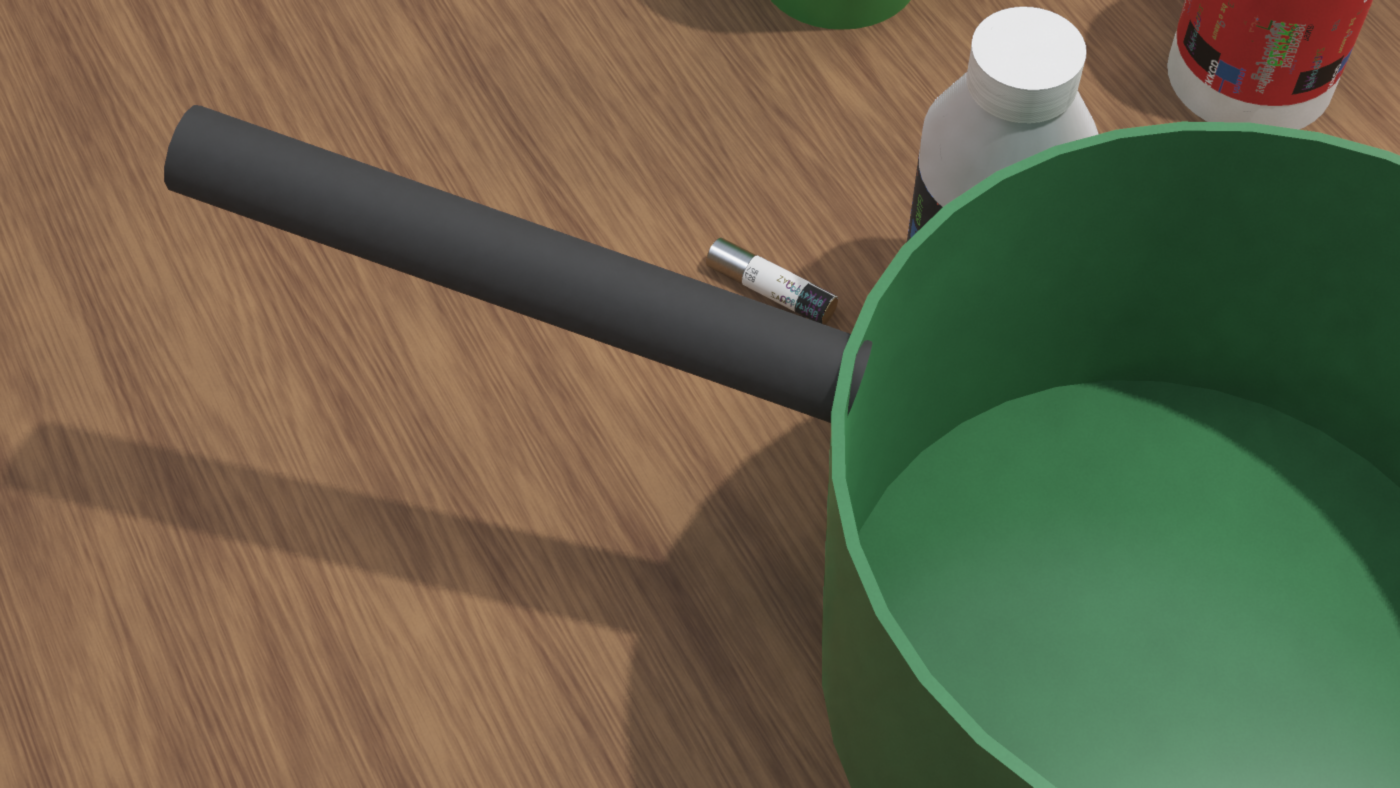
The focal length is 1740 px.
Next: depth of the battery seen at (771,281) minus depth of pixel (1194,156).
3.9 in.
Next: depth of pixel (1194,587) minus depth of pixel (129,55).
-5.0 in.
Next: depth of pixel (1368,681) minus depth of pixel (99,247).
-3.7 in.
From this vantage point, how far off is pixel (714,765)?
18.7 in.
